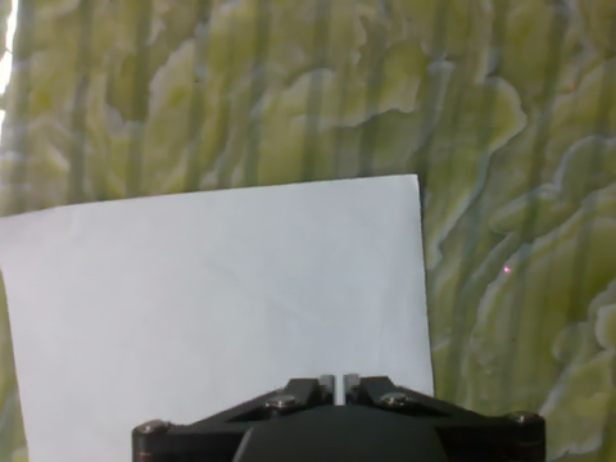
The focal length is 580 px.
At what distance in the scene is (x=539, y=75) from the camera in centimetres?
38.5

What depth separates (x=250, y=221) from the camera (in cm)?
40.8

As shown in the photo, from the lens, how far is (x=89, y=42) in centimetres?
40.4

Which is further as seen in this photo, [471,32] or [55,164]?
[55,164]

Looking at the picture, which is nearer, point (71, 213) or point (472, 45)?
point (472, 45)

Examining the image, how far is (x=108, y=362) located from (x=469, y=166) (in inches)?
11.41

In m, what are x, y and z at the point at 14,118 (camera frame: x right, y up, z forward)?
(-0.199, 0.077, 0.414)

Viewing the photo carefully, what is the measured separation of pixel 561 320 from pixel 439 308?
8.7cm

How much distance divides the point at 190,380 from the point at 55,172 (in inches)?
6.79

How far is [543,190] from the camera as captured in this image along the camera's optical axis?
39.2cm

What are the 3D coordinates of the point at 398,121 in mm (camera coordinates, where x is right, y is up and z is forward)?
(62, 76, 395)

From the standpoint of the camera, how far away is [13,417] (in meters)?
0.436

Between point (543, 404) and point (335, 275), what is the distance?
0.578 ft

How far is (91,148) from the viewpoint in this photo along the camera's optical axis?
1.351 ft

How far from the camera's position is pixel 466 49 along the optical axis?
0.387 meters

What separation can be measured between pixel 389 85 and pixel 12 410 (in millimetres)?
354

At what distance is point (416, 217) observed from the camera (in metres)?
0.400

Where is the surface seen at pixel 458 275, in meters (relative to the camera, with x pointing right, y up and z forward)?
(0.106, -0.031, 0.403)

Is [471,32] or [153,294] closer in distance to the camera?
[471,32]

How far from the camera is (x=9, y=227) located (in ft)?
1.385

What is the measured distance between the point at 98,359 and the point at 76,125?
16.5 centimetres
